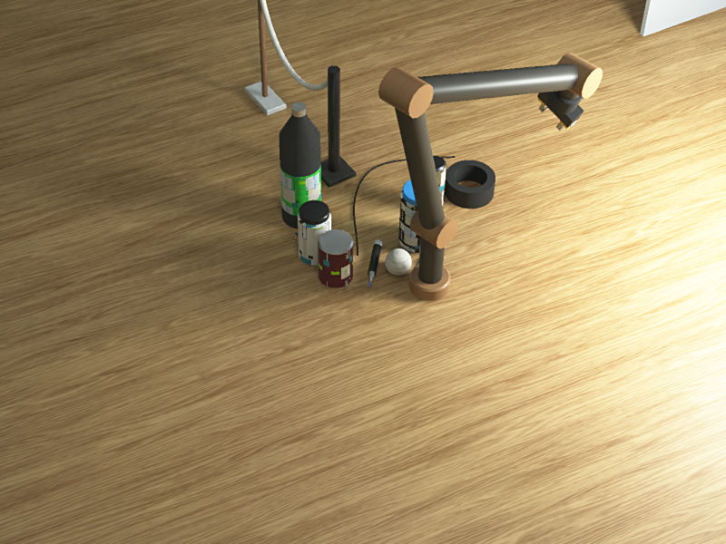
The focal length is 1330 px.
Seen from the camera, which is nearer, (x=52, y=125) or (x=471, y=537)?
(x=471, y=537)

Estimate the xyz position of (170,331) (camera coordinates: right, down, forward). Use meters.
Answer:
(-0.396, 0.122, 2.720)

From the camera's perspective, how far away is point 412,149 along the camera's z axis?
243.8cm

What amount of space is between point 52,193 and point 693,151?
1496 millimetres

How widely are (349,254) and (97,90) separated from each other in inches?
35.70

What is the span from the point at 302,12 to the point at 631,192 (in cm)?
103.7

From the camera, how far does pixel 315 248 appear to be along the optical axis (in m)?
2.813

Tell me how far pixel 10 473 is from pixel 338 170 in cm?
103.3

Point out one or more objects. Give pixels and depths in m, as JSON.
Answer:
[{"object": "marker", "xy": [374, 260], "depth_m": 2.844}, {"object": "can", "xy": [335, 258], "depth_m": 2.742}]

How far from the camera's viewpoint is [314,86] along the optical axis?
2958 millimetres

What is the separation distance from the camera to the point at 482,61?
11.053 feet

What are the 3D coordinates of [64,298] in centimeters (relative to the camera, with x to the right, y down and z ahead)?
(-62.5, 5.6, 277.9)

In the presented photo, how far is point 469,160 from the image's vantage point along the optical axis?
3.031 m

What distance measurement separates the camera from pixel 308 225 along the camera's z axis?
277.1cm

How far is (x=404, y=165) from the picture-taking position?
308.7 cm

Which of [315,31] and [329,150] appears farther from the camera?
[315,31]

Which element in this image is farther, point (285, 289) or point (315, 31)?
point (315, 31)

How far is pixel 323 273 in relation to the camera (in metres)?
2.787
